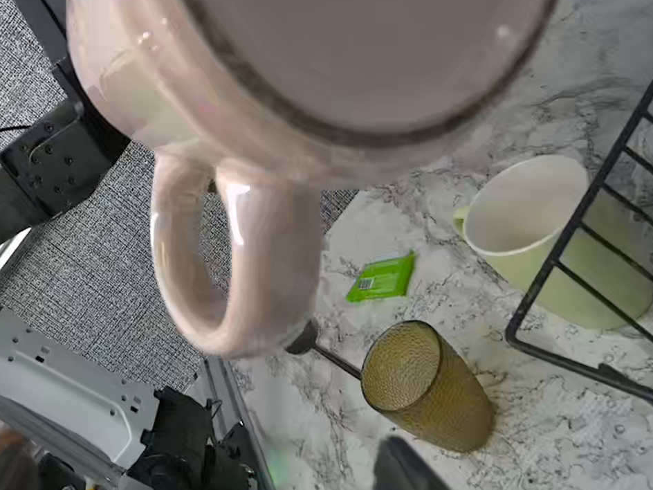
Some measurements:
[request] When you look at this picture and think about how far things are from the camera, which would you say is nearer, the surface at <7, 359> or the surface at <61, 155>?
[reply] the surface at <61, 155>
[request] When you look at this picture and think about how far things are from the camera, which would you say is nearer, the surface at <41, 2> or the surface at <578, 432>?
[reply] the surface at <41, 2>
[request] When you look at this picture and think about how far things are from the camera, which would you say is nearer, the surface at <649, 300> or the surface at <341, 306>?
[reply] the surface at <649, 300>
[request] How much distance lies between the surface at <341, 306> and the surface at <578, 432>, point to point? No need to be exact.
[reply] approximately 303 mm
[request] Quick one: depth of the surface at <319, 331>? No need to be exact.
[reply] approximately 635 mm
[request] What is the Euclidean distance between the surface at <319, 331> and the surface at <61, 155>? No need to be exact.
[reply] approximately 427 mm
